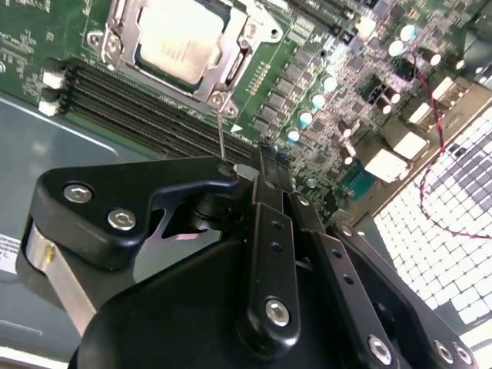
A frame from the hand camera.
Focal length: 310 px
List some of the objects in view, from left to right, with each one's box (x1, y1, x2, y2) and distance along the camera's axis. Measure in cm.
1. green motherboard: [0, 0, 484, 216]; 19.2 cm
2. silver CPU processor: [86, 0, 284, 118]; 18.0 cm

